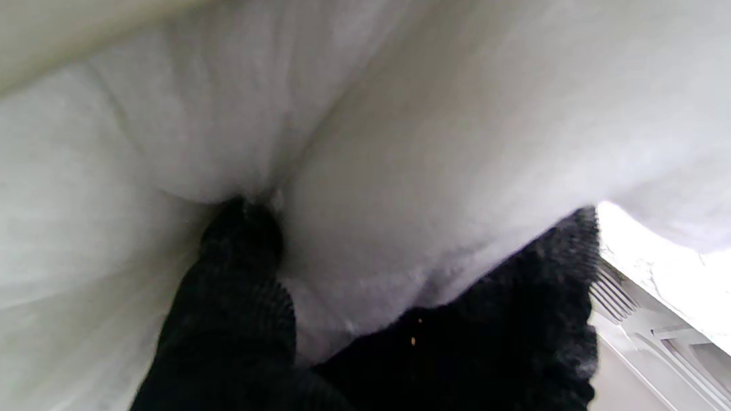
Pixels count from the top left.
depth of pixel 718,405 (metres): 0.389
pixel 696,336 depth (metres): 0.412
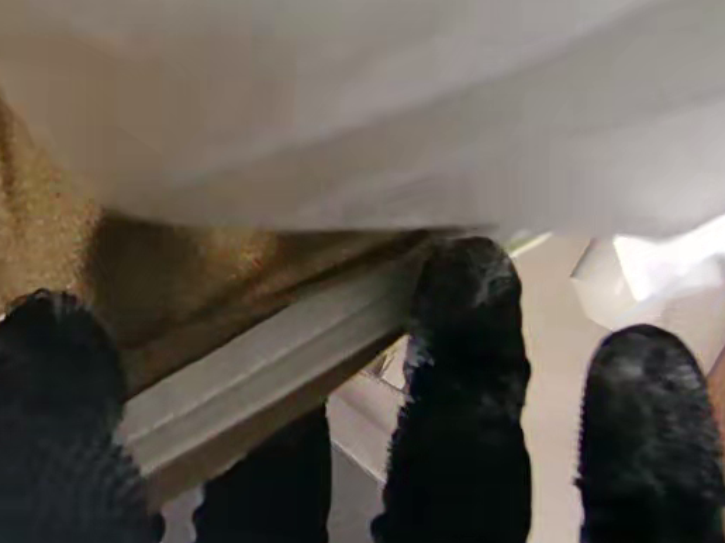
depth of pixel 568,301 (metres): 0.531
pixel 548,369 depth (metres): 0.526
